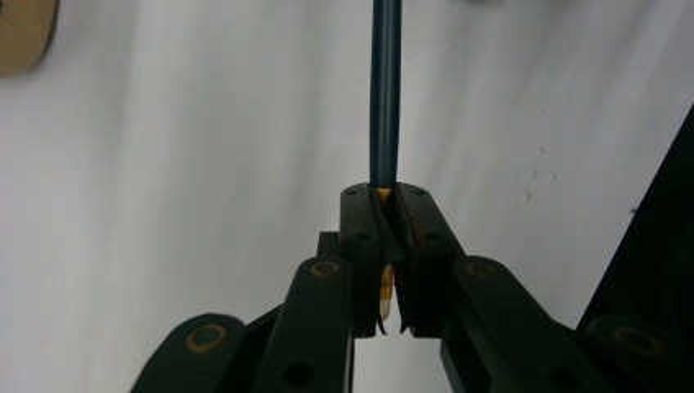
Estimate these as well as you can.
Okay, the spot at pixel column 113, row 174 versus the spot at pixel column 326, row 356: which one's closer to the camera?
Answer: the spot at pixel column 326, row 356
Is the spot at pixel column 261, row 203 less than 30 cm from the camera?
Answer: yep
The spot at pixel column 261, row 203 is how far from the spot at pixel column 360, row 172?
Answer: approximately 5.2 cm
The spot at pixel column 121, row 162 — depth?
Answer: approximately 17.4 cm
